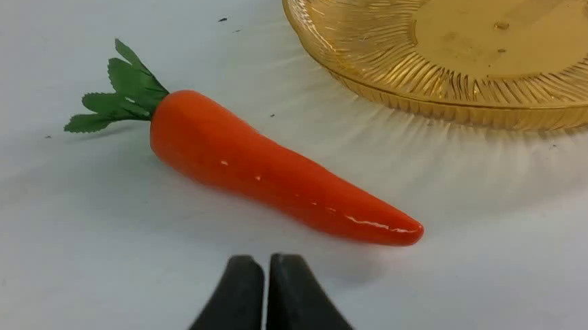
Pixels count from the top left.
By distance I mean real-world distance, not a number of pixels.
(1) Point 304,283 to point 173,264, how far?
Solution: About 7 in
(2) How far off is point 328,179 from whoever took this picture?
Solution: About 11 in
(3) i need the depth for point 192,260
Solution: About 11 in
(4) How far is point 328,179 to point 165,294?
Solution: About 3 in
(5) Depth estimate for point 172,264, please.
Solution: About 11 in
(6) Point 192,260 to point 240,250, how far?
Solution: About 1 in
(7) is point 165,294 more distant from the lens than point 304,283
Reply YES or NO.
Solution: YES
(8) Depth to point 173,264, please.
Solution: About 11 in
